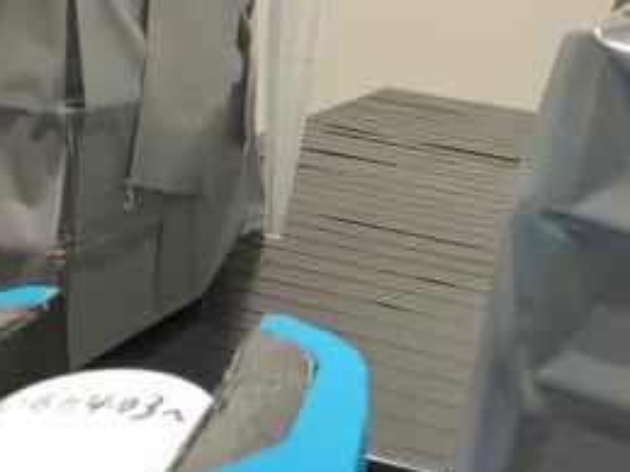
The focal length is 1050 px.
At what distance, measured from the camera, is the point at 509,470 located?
8.61 inches

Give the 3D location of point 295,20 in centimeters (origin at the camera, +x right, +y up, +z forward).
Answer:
(-0.4, 4.3, 21.4)

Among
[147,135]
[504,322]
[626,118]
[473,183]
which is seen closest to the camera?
[626,118]

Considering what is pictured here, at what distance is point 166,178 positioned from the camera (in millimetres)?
312

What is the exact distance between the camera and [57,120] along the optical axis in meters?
0.27

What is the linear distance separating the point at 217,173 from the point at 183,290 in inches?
1.51

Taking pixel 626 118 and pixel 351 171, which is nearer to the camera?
pixel 626 118

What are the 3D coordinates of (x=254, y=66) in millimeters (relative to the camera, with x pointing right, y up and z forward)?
(-21, 61, 390)

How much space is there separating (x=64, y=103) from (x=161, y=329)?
3.57 inches

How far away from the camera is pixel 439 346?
33.5cm

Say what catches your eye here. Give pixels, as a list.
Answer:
- white cap (66, 453)

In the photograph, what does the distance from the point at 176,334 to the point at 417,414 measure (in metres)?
0.09

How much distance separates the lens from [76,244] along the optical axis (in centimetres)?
28.4

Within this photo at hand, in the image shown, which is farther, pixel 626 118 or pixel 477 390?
pixel 477 390

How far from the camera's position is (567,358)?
0.678ft

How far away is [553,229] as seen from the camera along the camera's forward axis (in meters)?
0.20

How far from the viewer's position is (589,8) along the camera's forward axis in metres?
0.91
